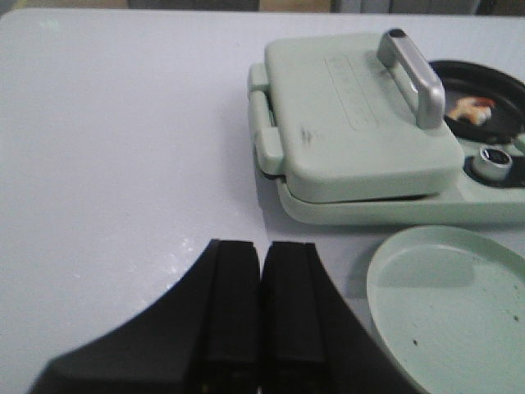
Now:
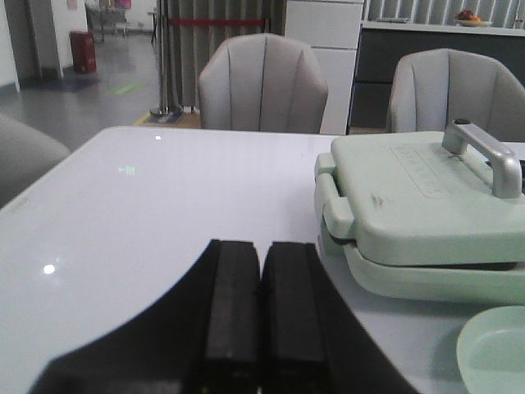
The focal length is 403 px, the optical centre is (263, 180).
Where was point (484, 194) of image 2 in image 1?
[408, 125]
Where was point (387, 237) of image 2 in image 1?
[313, 180]
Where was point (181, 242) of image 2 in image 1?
[111, 171]
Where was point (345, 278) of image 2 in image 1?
[277, 202]
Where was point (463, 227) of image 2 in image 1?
[384, 166]
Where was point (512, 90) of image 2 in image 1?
out of view
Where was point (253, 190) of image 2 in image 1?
[185, 98]
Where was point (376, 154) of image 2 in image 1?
[309, 70]
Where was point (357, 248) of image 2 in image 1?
[286, 184]
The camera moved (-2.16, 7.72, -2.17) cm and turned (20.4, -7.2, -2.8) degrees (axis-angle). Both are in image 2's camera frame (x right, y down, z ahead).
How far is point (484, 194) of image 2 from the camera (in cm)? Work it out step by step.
Match in image 1: (408, 125)
Lens distortion: small
Corrected for the turn = (408, 125) rotated by (-20.4, 7.2, 2.8) degrees = (471, 281)
Shift in y = 281 - 194 = 87 px
Pixels from centre = 281 - 180 = 101 px
Depth = (focal length × move down - pixels from centre × move ahead) / shift = (403 × 7.72 - 101 × (-2.17)) / 87 = (3111.16 - (-219.17)) / 87 = 3330.33 / 87 = 38.3 cm
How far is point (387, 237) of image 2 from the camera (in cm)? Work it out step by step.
Match in image 1: (313, 180)
Lens distortion: small
Corrected for the turn = (313, 180) rotated by (-20.4, 7.2, 2.8) degrees = (368, 336)
Shift in y = 336 - 237 = 99 px
Pixels from centre = 336 - 180 = 156 px
Depth = (focal length × move down - pixels from centre × move ahead) / shift = (403 × 7.72 - 156 × (-2.17)) / 99 = (3111.16 - (-338.52)) / 99 = 3449.68 / 99 = 34.8 cm
